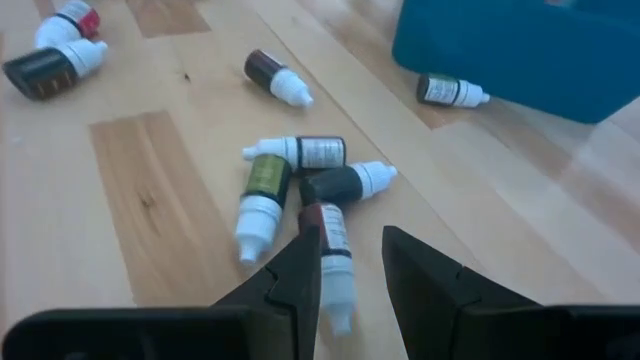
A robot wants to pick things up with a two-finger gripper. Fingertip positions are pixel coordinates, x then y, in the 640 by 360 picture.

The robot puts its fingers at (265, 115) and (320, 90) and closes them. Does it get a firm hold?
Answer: Yes

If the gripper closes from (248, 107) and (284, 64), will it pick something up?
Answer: Yes

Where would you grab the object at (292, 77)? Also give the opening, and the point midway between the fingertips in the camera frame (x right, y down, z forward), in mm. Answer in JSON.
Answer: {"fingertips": [[236, 65], [325, 116]], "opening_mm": 68, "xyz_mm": [-25, -55, 195]}

